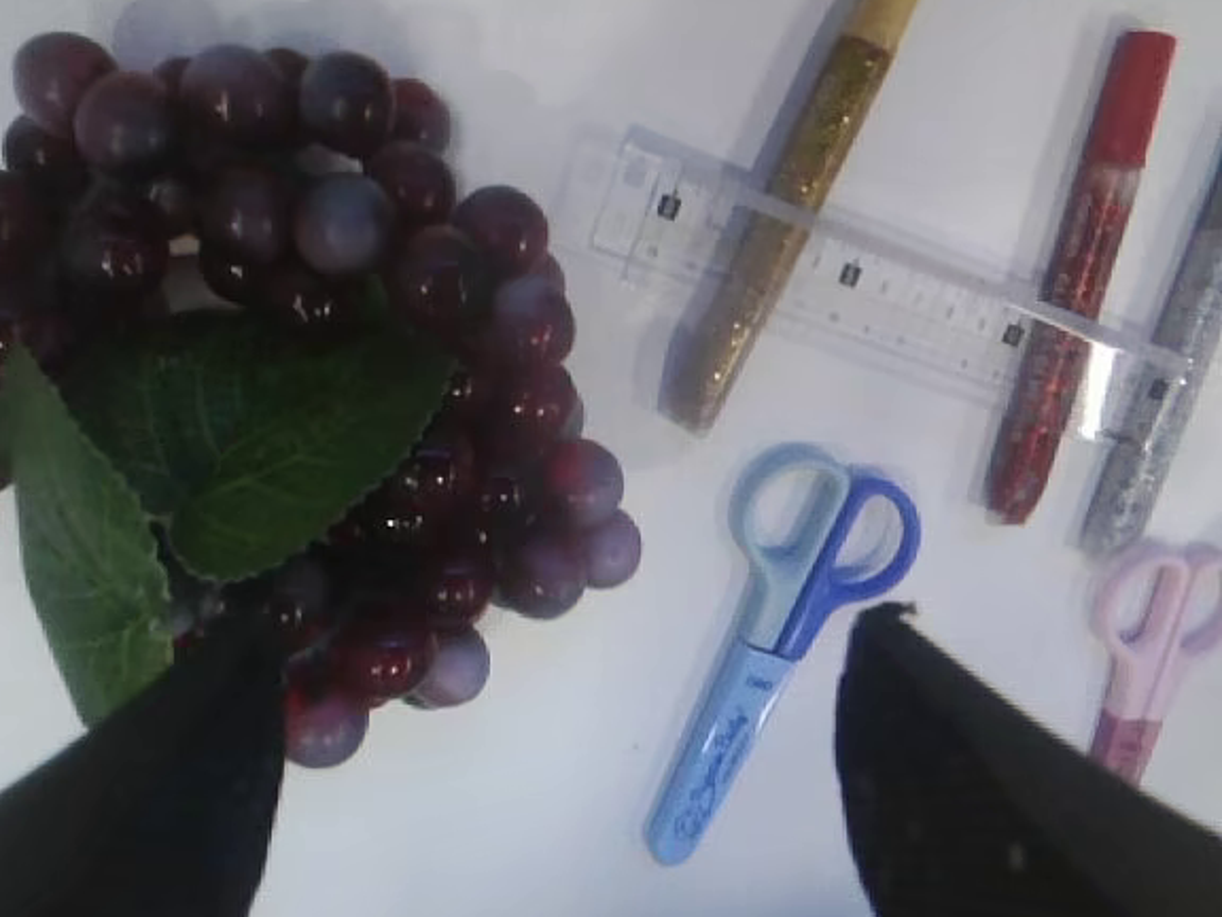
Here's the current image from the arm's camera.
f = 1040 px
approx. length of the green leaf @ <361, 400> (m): 0.052
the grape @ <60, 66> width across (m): 0.014
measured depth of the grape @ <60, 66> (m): 0.187
